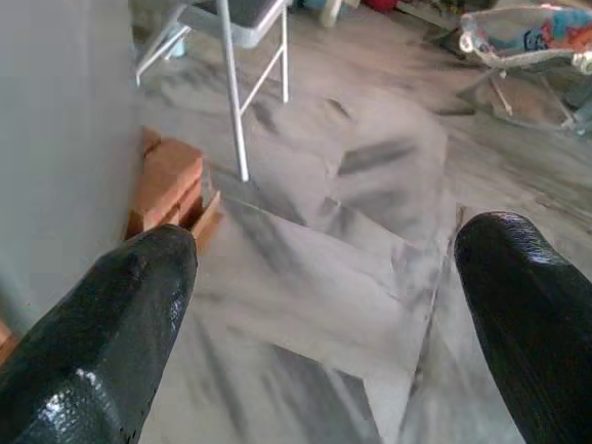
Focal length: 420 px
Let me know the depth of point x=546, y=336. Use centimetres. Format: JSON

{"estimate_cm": 6.8}

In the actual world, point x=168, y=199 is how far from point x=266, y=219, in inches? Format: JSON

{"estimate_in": 11.6}

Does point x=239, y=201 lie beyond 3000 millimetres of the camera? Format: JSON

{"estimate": false}

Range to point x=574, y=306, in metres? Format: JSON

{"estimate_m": 0.066}

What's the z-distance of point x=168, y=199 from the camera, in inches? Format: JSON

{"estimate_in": 31.1}

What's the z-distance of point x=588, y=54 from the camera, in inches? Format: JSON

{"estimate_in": 56.5}

